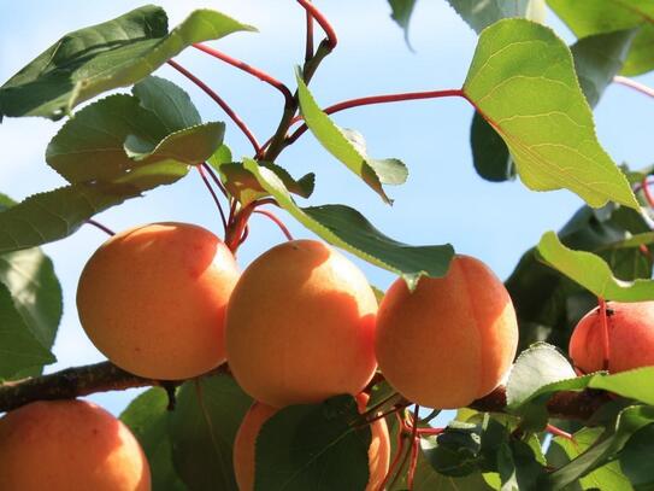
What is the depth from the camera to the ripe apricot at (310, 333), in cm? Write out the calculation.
Opposite edges: (300, 239), (300, 403)
Actual size across the view ≈ 4.6 cm
Apparent size = 403 - 239 = 164 px
Focal length ≈ 1610 px
Distance = focal length × actual size / apparent size = 1610 × 4.6 / 164 = 45.2 cm
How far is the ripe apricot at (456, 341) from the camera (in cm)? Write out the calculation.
Opposite edges: (457, 254), (456, 408)
Actual size across the view ≈ 4.3 cm
Apparent size = √((457 - 456)² + (408 - 254)²) = 154 px
Distance = focal length × actual size / apparent size = 1610 × 4.3 / 154 = 45.0 cm
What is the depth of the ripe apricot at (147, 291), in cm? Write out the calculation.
Opposite edges: (76, 288), (234, 288)
Actual size across the view ≈ 4.6 cm
Apparent size = 234 - 76 = 158 px
Distance = focal length × actual size / apparent size = 1610 × 4.6 / 158 = 46.9 cm
